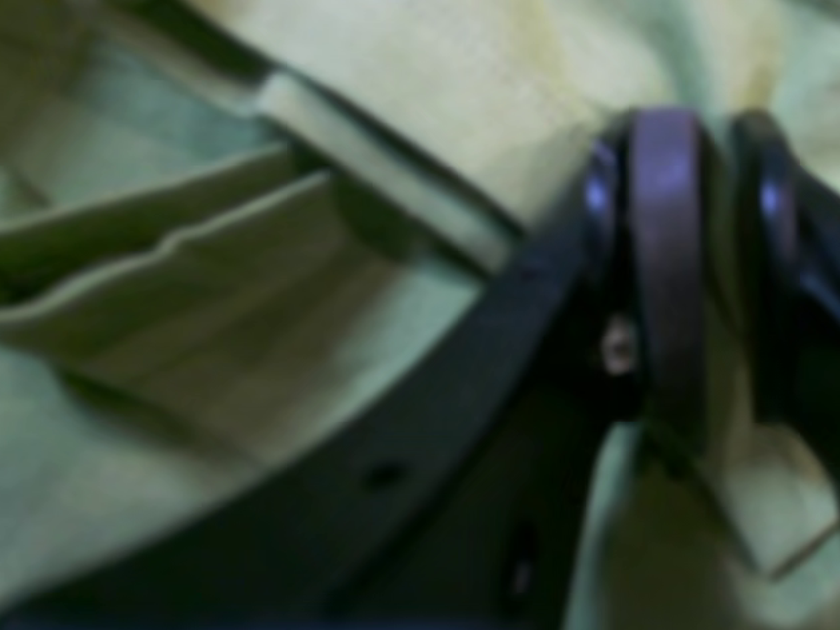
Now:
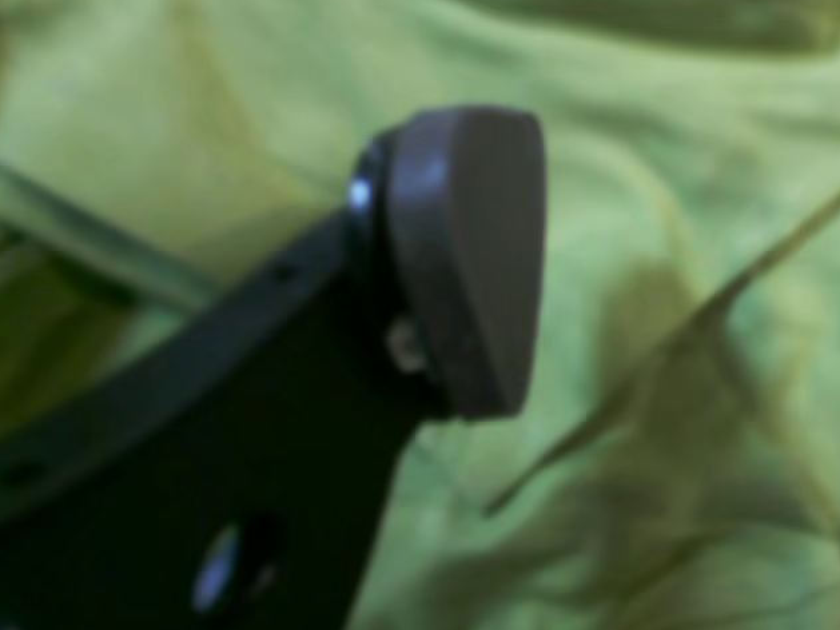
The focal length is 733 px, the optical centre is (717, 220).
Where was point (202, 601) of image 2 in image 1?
on the gripper
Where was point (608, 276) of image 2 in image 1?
out of view
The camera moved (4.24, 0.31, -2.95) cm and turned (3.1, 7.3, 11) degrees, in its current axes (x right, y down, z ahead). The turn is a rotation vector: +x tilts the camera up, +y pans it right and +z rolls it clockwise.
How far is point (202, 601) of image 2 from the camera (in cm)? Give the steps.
Same point in image 1: it moves with the camera, so can't triangulate
Depth ≈ 6.0 cm
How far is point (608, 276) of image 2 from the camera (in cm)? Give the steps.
Same point in image 1: out of view, so can't triangulate
Depth ≈ 14.4 cm
